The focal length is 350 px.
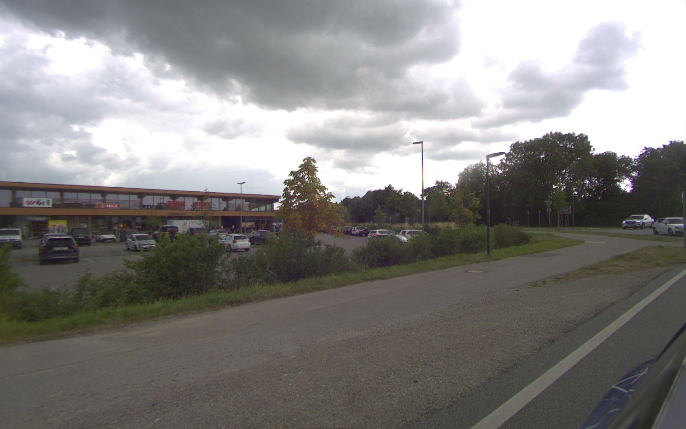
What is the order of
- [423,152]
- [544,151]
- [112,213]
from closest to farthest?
[423,152] → [112,213] → [544,151]

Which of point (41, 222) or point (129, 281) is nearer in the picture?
point (129, 281)

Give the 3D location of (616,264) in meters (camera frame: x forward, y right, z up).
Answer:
(11.17, 8.77, -1.64)

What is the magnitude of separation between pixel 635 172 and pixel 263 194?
71.3 m

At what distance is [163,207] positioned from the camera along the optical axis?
67111 mm

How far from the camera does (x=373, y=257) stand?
15764 millimetres

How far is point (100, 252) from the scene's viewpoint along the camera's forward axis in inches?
1166

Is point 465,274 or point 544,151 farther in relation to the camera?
point 544,151

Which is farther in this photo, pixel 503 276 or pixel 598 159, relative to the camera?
pixel 598 159

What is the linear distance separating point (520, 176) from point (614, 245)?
49.5 m

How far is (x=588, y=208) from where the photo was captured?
61.4 metres

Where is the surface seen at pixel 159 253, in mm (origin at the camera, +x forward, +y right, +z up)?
(10363, -5235, -1205)

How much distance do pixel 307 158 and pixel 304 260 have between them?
5.53 meters

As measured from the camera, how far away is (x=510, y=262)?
40.4ft

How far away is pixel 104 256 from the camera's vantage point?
2680 cm

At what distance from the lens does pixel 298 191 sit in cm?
1536

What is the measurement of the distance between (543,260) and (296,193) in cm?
992

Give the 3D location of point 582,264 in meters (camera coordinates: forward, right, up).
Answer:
(11.28, 7.76, -1.64)

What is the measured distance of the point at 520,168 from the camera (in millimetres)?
64743

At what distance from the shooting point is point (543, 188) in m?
60.3

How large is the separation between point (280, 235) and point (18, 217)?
62.9 meters

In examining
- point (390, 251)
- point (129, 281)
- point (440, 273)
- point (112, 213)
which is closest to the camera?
point (129, 281)

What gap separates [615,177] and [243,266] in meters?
76.4
